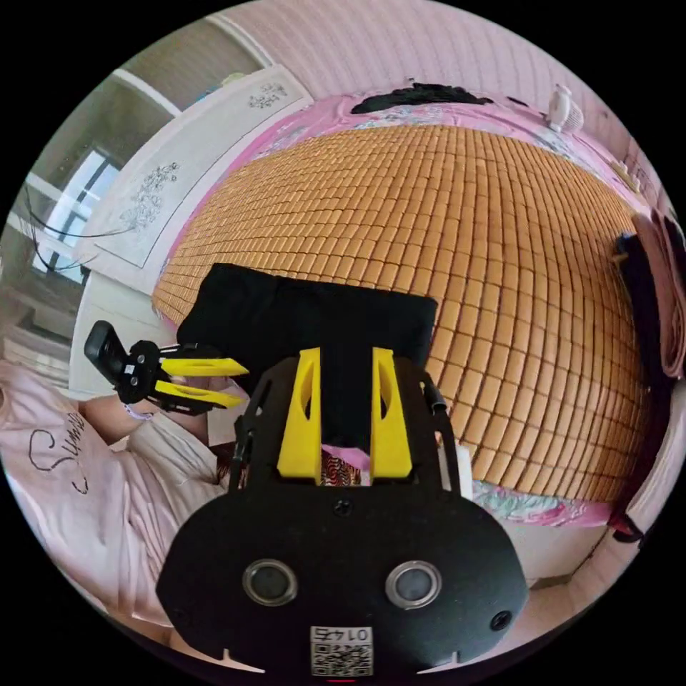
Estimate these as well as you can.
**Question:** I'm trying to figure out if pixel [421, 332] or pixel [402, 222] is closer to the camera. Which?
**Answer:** Pixel [421, 332].

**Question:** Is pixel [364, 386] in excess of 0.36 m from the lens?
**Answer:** Nope.

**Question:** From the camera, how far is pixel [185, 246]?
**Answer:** Approx. 0.702 m.

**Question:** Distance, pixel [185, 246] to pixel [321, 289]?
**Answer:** Approx. 0.902 m.

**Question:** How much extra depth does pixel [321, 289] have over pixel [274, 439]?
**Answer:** Approx. 0.253 m.

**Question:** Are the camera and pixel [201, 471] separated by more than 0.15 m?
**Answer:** Yep.

